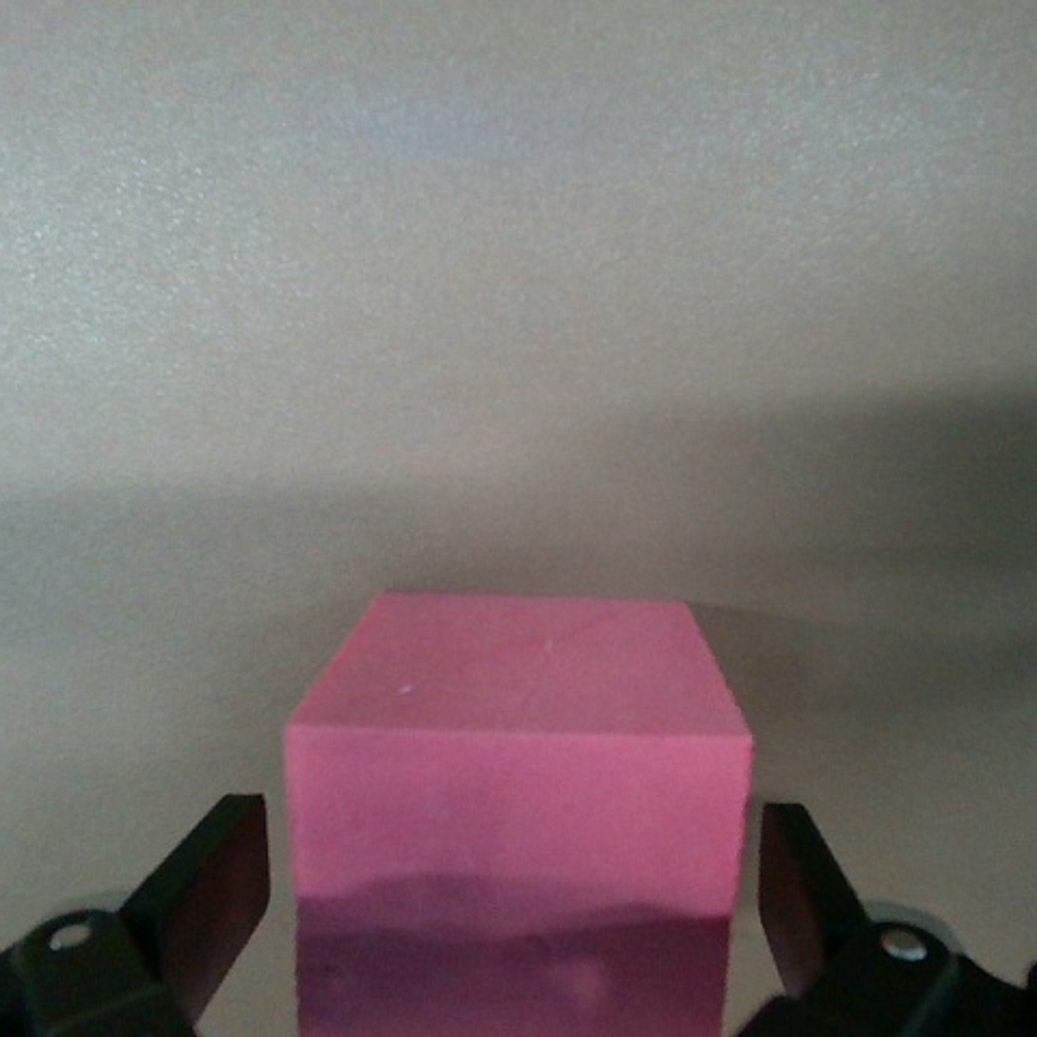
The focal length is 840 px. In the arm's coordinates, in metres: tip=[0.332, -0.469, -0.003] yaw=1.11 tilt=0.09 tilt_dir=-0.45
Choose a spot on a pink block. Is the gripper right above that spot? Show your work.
Pink block: pixel (521, 768)
Going straight down, the gripper lands at: (518, 825)
Error right in the image: about 0.006 m
Error up in the image: about 0.042 m
Image right, in the arm's axes = (cos(yaw), sin(yaw)) = (cos(1.11), sin(1.11)) = (0.445, 0.896)
Image up, in the arm's axes = (-sin(yaw), cos(yaw)) = (-0.896, 0.445)
Move = error right * image right + error up * image up = 0.006 * (0.445, 0.896) + 0.042 * (-0.896, 0.445) = (-0.035, 0.024) m
Goal = tip + move = (0.332, -0.469) + (-0.035, 0.024) = (0.297, -0.445) m
Length of the move = sqrt((-0.035)^2 + 0.024^2) = 0.042 m
Lined up (within 0.02 m)? 0.042 >= 0.02, so no
